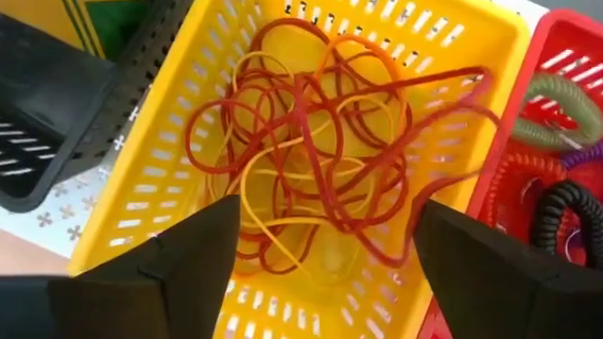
the red bin at (600, 83) lateral side vs the fingertips	right
TCP approach offset of the yellow bin at (228, 158) (m)	0.05
the yellow bin at (228, 158) horizontal side vs hand	left
TCP approach offset of the red bin at (600, 83) (m)	0.05
